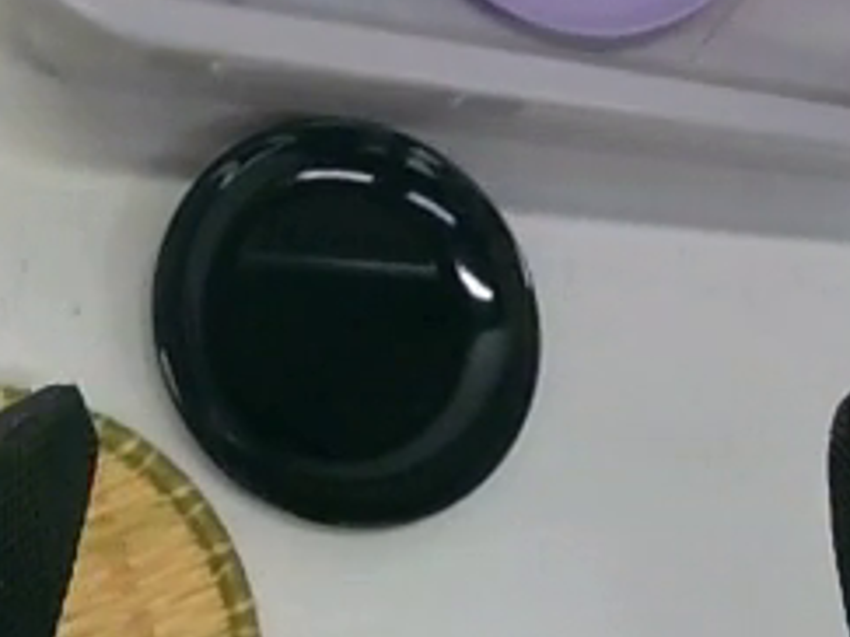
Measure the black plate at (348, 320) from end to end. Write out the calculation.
Physical span: about 14.7 cm
Opposite edges: (346, 120), (346, 526)
Apparent span = 526 - 120 = 406 px
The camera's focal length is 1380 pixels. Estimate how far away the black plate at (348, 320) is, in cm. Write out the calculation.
Depth = focal length * physical span / apparent span = 1380 * 14.7 / 406 = 50.0 cm
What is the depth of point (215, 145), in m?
0.502
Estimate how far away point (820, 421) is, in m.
0.615
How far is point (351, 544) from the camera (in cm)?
48.9
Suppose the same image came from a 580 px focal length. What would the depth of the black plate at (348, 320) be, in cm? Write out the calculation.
Depth = focal length * physical span / apparent span = 580 * 14.7 / 406 = 21.0 cm
